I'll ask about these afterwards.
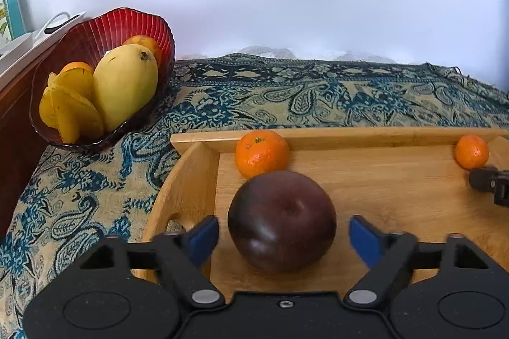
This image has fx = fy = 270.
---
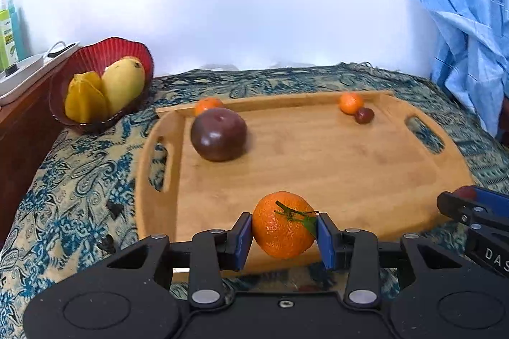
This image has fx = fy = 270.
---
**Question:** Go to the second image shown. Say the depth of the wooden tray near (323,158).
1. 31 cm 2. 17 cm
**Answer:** 1.

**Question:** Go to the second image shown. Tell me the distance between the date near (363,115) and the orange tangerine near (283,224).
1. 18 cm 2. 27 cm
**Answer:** 2.

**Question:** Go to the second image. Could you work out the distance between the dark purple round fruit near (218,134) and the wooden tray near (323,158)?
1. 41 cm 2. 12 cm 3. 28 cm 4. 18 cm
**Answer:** 2.

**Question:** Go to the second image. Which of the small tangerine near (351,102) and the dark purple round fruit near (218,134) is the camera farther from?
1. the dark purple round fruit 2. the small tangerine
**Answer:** 2.

